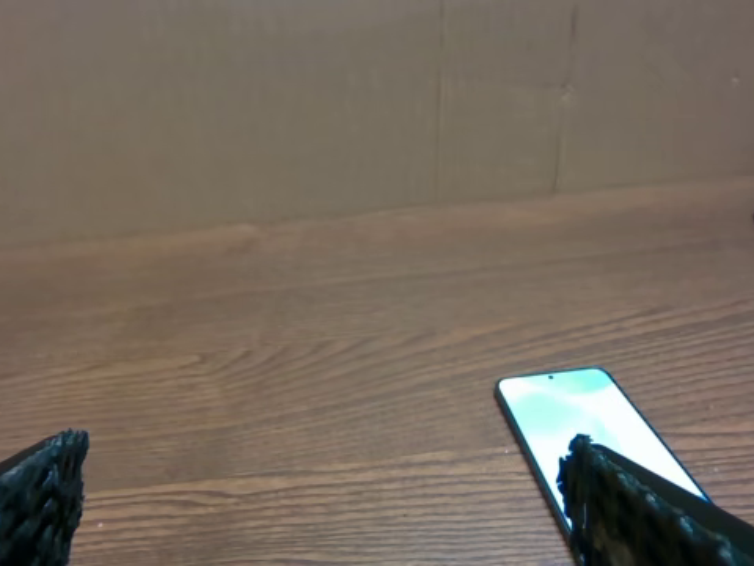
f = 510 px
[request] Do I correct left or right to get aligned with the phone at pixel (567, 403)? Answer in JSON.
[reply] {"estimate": "right"}
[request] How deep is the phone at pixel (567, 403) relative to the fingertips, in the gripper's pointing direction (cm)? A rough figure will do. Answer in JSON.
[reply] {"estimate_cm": 18}
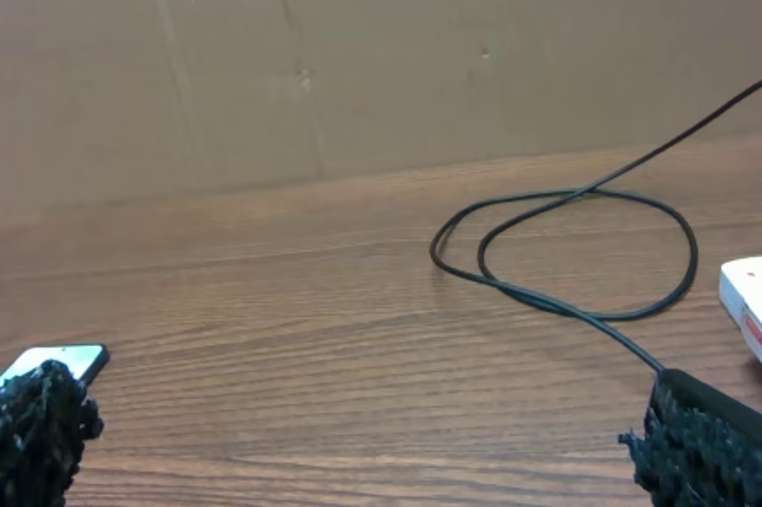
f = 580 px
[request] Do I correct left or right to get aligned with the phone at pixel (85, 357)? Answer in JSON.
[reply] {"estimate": "left"}
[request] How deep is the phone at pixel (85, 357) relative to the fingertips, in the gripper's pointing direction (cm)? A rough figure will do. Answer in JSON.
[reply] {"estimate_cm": 25}
